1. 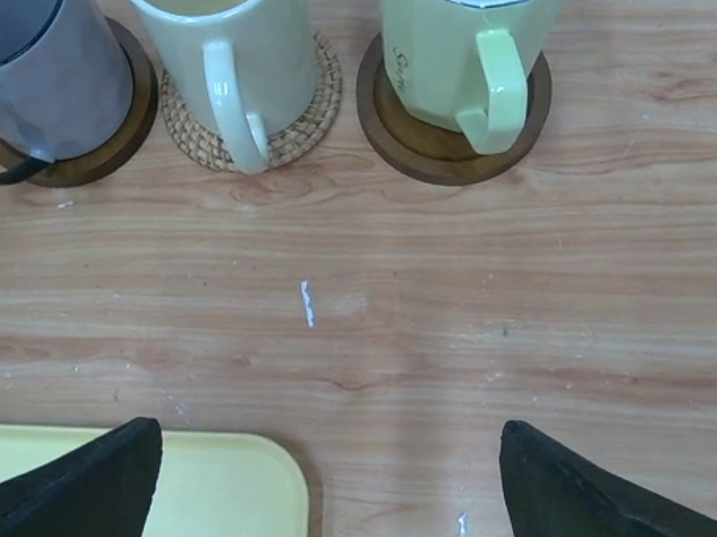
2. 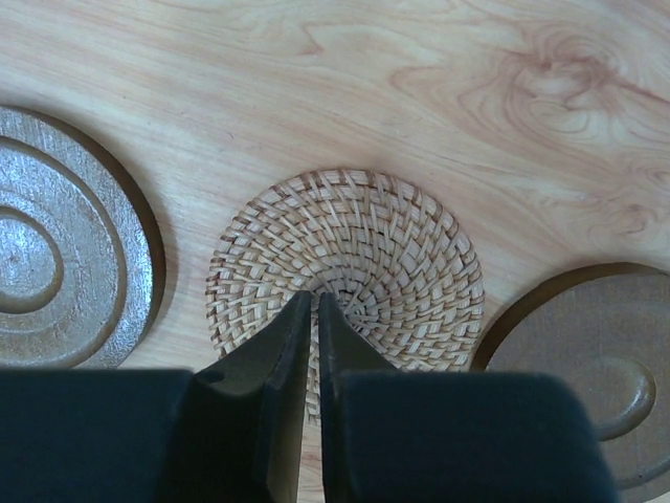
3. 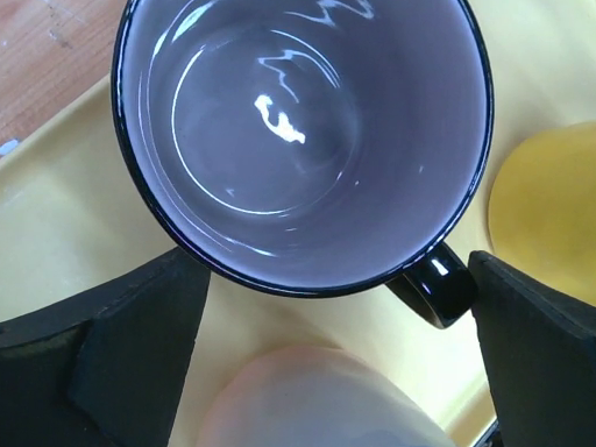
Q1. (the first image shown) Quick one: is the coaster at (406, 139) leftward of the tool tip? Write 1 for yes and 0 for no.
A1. 0

